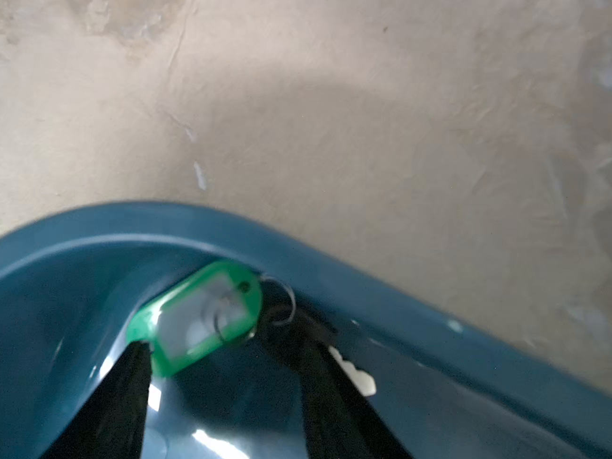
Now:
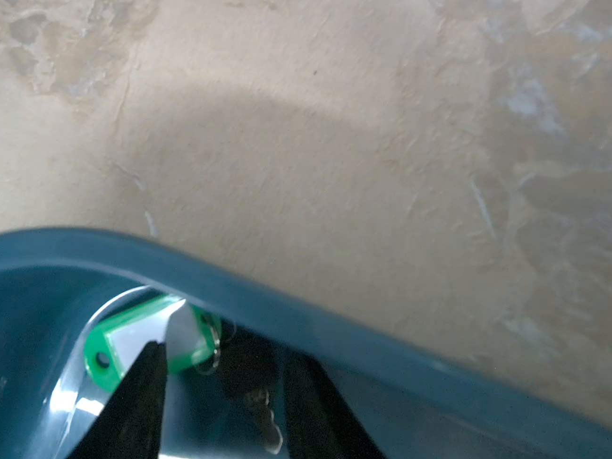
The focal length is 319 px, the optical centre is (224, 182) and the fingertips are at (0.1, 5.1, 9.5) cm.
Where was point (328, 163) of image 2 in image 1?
[391, 127]
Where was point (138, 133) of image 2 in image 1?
[191, 82]
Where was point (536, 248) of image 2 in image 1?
out of view
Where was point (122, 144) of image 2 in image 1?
[174, 92]
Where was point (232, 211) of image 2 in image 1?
[285, 169]
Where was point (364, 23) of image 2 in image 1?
out of view
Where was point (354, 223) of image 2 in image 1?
[413, 192]
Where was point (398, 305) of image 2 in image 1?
[453, 281]
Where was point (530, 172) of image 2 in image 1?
out of view
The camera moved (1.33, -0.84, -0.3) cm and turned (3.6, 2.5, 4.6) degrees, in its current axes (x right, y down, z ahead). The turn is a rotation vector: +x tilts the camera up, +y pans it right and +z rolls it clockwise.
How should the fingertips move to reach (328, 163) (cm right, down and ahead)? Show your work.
In image 1: (391, 127)
Lens distortion: small
With the camera's turn undone = (391, 127) rotated by (-3.6, -2.5, -4.6) degrees = (368, 136)
Shift in x = 368 − 328 = 40 px
Pixels from centre = 368 − 224 = 144 px
Depth = (focal length × move right − pixels from centre × move ahead) ÷ shift = (319 × 1.33 − 144 × (-0.3)) ÷ 40 = (424.27 − (-43.2)) ÷ 40 = 467.47 ÷ 40 = 11.7 cm
Right of the camera = (x − centre x) × depth ÷ focal length = (328 − 224) × 11.7 ÷ 319 = 3.8 cm
Down from the camera = (y − centre y) × depth ÷ focal length = (163 − 182) × 11.7 ÷ 319 = -0.7 cm
From the fingertips = (right, down, depth) − fingertips = (3.8, -0.7, 11.7) − (0.1, 5.1, 9.5) = (3.7, -5.8, 2.2) cm
Is that point where the fingertips would close? no
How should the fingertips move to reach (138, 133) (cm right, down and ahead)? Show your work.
In image 1: (191, 82)
Lens distortion: small
With the camera's turn undone = (191, 82) rotated by (-3.6, -2.5, -4.6) degrees = (171, 107)
Shift in x = 171 − 138 = 33 px
Pixels from centre = 171 − 224 = -53 px
Depth = (focal length × move right − pixels from centre × move ahead) ÷ shift = (319 × 1.33 − (-53) × (-0.3)) ÷ 33 = (424.27 − 15.9) ÷ 33 = 408.37 ÷ 33 = 12.4 cm
Right of the camera = (x − centre x) × depth ÷ focal length = (138 − 224) × 12.4 ÷ 319 = -3.3 cm
Down from the camera = (y − centre y) × depth ÷ focal length = (133 − 182) × 12.4 ÷ 319 = -1.9 cm
From the fingertips = (right, down, depth) − fingertips = (-3.3, -1.9, 12.4) − (0.1, 5.1, 9.5) = (-3.4, -7.0, 2.9) cm
Is that point where the fingertips would close? no
